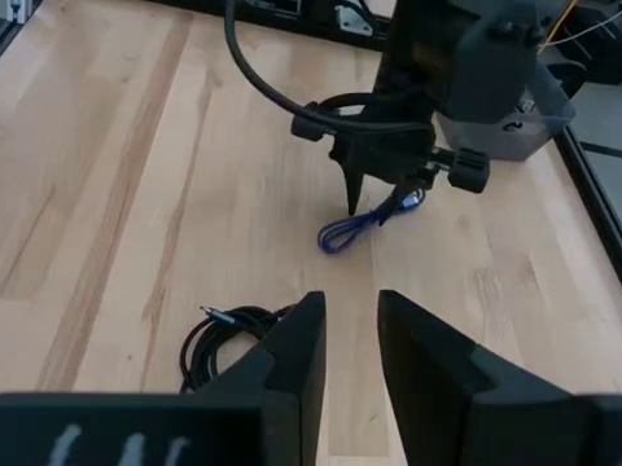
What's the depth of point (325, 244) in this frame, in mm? The range from the camera to point (325, 244) is 403 mm.
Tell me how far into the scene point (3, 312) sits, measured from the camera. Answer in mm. Point (3, 312) lies at roughly 305 mm from the camera.
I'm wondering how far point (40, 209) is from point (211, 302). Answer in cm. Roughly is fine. Between point (211, 302) and point (40, 209), the distance is 17 cm.
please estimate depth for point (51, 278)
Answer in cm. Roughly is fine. The depth of point (51, 278) is 33 cm.
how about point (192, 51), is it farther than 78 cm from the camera no
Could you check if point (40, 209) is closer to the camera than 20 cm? no
